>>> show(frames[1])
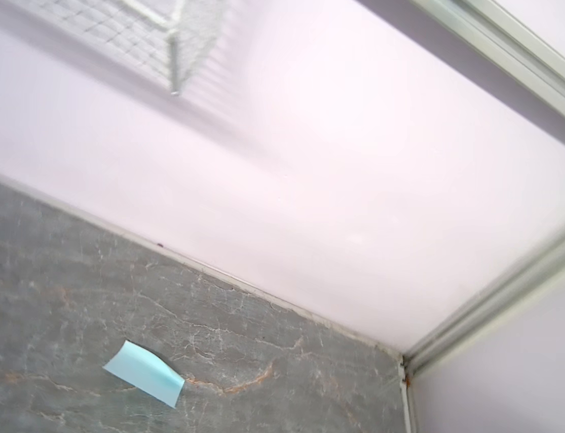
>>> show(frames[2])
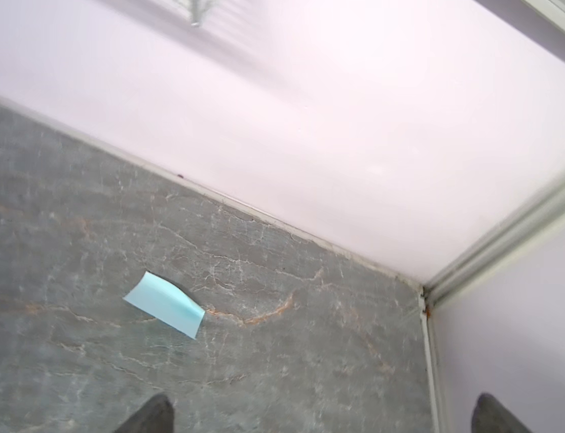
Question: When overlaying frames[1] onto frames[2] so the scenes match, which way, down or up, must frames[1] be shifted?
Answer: up

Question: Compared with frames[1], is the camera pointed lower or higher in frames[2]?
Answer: lower

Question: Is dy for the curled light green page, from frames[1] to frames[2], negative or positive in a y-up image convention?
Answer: positive

